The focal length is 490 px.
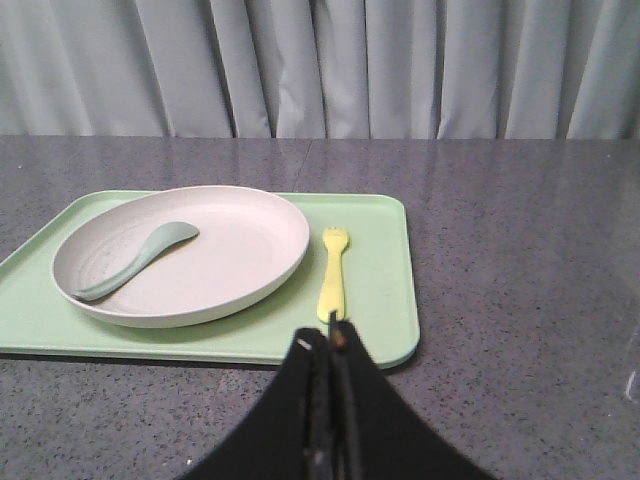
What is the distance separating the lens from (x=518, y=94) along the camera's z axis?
2.348 ft

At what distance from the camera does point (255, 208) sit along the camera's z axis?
0.52m

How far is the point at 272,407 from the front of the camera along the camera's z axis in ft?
0.26

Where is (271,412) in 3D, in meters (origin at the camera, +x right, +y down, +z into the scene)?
(-0.007, 0.029, 0.077)

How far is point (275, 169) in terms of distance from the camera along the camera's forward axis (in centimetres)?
67.2

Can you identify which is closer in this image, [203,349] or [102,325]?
[203,349]

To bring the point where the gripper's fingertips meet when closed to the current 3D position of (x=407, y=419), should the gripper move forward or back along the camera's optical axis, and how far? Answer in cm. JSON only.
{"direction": "back", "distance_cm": 4.2}

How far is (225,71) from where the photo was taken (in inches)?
29.59

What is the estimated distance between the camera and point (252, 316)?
39.6cm

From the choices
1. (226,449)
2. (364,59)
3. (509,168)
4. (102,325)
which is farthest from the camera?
(364,59)

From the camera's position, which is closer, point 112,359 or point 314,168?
point 112,359

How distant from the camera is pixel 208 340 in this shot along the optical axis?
373 mm

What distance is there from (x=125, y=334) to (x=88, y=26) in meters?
0.56

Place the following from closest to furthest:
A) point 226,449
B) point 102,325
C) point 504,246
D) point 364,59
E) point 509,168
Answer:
point 226,449
point 102,325
point 504,246
point 509,168
point 364,59

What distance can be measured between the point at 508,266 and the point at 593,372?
0.427ft

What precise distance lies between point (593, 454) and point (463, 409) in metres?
0.07

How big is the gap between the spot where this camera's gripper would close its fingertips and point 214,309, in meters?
0.26

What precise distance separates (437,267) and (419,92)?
38.2cm

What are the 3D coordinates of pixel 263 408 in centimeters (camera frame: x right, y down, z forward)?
(-0.9, 2.9, 7.9)

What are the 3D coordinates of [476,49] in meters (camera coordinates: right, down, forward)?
(0.222, -0.249, 0.691)

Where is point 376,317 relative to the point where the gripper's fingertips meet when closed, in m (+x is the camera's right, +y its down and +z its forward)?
(0.044, 0.039, 0.274)

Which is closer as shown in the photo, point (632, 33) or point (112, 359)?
point (112, 359)

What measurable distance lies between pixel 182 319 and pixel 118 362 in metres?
0.06

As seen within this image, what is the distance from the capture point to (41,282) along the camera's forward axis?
0.45 m

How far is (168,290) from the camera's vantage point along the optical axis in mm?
426

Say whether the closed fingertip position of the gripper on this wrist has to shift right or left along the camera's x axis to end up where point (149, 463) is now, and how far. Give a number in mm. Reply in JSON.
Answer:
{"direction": "left", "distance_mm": 100}

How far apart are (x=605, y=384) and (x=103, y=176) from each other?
2.006 ft
